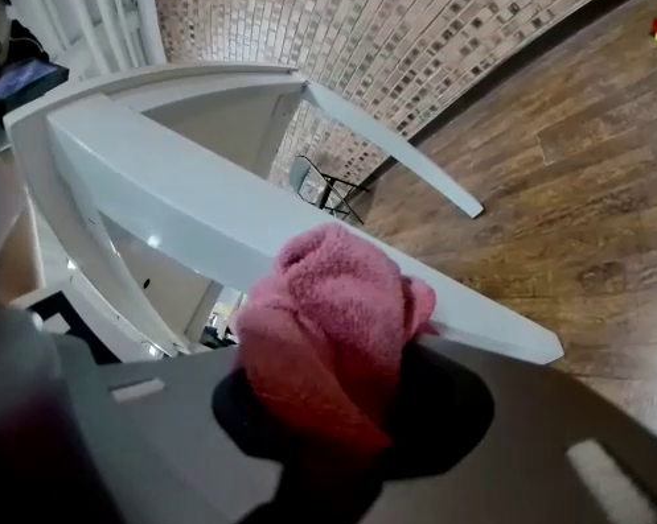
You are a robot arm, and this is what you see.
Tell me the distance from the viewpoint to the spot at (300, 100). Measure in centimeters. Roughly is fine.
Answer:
Looks like 43cm.
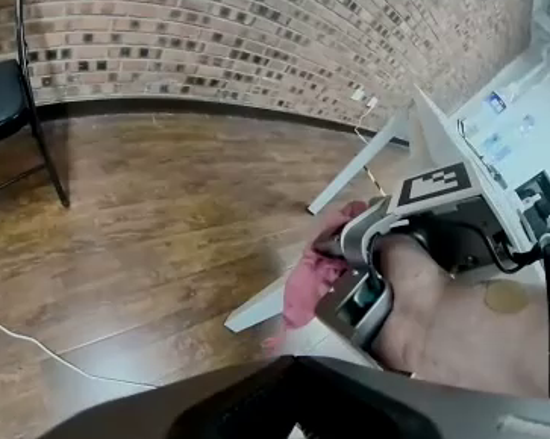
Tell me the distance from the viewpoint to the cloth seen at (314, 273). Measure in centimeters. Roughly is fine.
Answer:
Looks like 25cm.
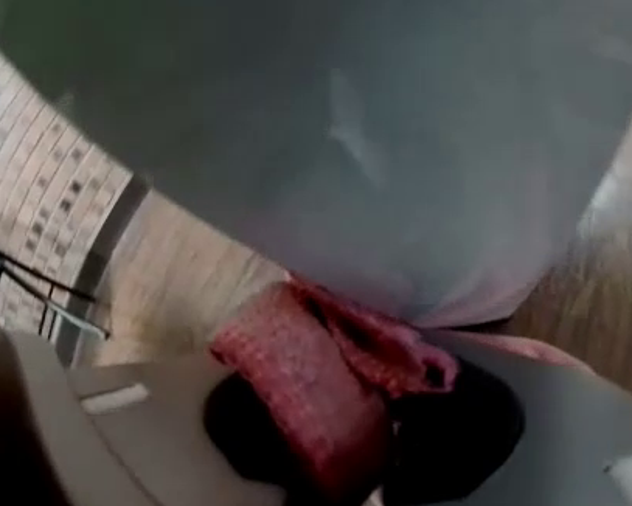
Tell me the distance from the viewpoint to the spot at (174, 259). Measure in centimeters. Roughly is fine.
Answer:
Looks like 41cm.
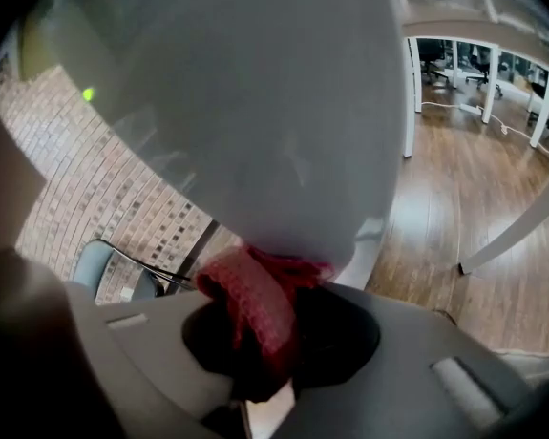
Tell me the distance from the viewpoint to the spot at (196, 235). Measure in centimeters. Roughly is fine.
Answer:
Looks like 111cm.
